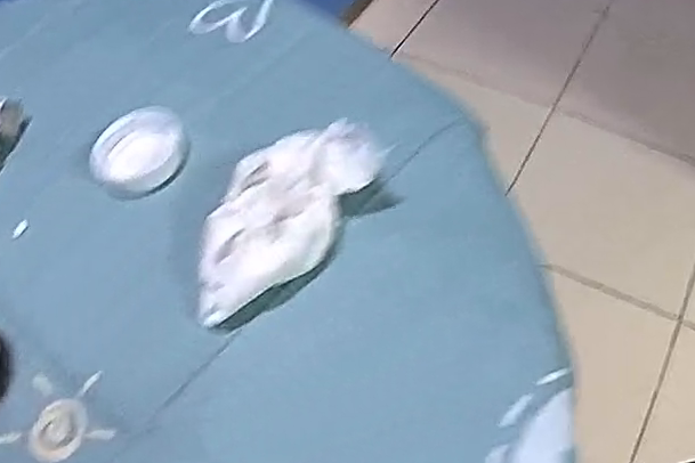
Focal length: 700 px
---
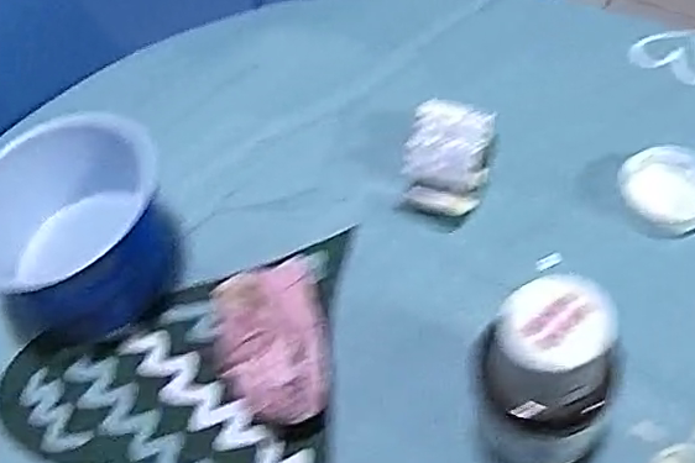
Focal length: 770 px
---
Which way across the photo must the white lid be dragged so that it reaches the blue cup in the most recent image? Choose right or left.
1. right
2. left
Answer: 2. left
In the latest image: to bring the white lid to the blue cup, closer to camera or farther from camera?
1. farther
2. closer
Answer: 1. farther
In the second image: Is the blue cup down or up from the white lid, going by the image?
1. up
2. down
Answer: 1. up
